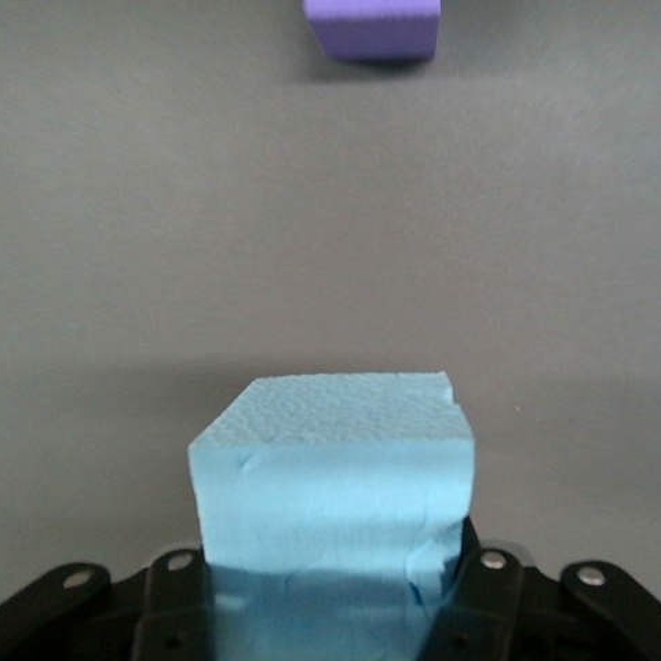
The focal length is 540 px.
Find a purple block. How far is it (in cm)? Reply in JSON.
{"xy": [353, 28], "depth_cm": 25.8}
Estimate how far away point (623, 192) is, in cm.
30.0
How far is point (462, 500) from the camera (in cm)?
10.6
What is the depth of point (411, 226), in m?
0.312
